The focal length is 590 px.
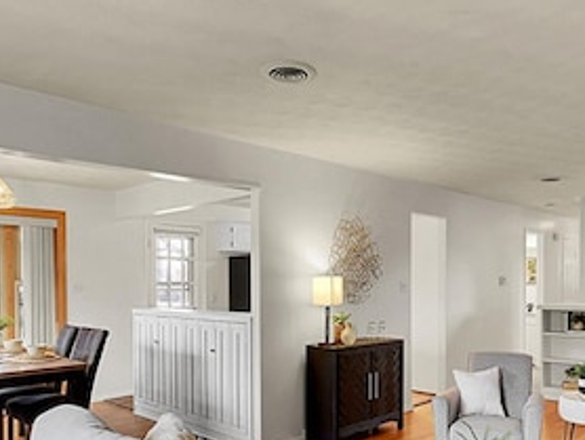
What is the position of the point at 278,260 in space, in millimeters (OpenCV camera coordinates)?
(-84, 337, 4702)

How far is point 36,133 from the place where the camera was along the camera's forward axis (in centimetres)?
341

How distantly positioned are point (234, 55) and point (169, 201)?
11.6ft

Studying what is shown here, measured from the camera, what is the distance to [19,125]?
132 inches

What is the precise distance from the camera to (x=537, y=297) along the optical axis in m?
8.38

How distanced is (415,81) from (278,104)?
84cm

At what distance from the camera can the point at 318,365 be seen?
15.5 feet

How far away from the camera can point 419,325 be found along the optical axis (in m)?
6.77

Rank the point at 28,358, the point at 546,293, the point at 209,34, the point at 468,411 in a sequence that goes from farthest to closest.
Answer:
the point at 546,293 > the point at 28,358 > the point at 468,411 > the point at 209,34

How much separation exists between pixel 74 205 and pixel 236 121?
3450 millimetres

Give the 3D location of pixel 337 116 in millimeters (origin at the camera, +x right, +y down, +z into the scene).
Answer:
(298, -605, 3706)

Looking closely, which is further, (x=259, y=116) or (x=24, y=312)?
(x=24, y=312)

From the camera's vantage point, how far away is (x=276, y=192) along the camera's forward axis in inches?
186

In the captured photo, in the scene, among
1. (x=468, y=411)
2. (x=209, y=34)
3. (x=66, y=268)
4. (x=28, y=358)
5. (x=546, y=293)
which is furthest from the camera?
(x=546, y=293)

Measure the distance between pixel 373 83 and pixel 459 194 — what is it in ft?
12.7

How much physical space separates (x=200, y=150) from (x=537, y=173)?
10.1 feet

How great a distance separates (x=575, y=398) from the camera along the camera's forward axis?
11.8 ft

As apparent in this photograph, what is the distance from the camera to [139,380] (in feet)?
19.3

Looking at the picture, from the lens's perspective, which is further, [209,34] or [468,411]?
[468,411]

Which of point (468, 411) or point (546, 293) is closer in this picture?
point (468, 411)

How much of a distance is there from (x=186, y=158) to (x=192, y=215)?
3.33 meters

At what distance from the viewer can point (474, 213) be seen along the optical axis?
270 inches

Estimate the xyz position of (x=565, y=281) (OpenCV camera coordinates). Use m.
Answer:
(4.34, 0.98, 8.95)
